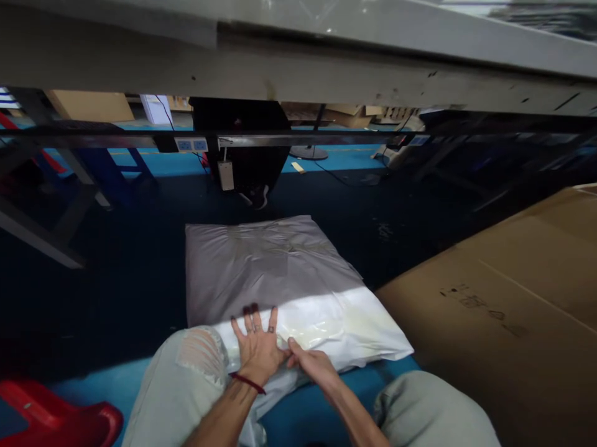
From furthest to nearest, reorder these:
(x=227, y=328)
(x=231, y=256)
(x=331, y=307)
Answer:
(x=231, y=256) → (x=331, y=307) → (x=227, y=328)

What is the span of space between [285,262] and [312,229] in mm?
246

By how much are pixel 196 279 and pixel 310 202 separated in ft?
3.707

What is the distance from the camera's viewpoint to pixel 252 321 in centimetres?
43.9

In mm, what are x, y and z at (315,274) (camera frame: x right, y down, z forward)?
(43, 193, 576)

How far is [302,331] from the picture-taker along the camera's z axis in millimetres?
447

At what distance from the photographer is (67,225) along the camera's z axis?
0.526m

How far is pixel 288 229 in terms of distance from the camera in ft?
2.404

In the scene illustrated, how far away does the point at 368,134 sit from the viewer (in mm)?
832

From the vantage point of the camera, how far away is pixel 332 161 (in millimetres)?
1807

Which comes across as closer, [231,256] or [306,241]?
[231,256]

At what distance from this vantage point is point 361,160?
1952mm

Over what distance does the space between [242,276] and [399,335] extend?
1.410 ft

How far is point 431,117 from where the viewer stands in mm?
1507

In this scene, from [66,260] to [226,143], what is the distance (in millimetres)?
727

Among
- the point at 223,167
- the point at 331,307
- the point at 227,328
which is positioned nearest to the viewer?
the point at 227,328

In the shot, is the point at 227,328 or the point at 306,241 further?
the point at 306,241

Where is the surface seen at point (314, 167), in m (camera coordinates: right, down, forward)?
(0.114, -0.591, 1.636)

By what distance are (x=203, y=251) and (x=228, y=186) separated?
398mm

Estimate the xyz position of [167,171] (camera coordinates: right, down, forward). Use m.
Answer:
(-0.795, -0.419, 1.063)

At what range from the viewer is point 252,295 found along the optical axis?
484mm

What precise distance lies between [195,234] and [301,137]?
570 millimetres

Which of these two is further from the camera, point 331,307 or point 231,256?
point 231,256
